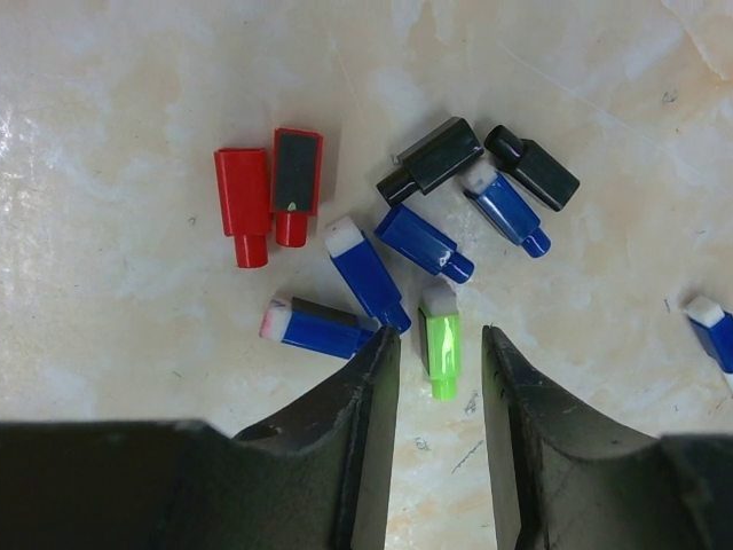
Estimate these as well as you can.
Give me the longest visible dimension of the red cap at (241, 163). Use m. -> around 0.034 metres
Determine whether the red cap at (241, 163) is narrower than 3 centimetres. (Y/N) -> Y
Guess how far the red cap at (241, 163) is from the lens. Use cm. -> around 13.5 centimetres
